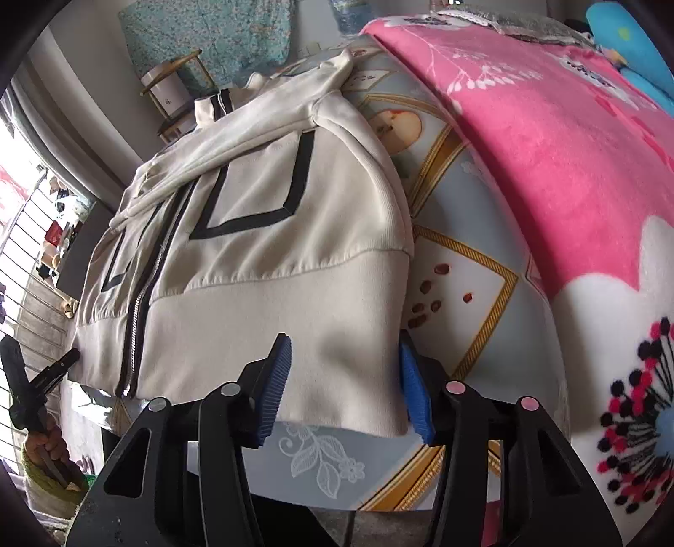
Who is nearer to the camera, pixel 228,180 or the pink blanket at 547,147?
pink blanket at 547,147
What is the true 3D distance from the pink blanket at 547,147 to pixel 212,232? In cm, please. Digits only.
30.1
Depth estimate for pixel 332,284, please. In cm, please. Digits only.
14.6
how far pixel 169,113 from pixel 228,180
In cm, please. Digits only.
177.4
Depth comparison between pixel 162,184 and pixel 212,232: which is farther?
pixel 162,184
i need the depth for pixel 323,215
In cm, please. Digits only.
17.5
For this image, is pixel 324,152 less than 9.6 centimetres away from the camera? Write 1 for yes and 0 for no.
0
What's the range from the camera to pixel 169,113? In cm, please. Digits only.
121.5
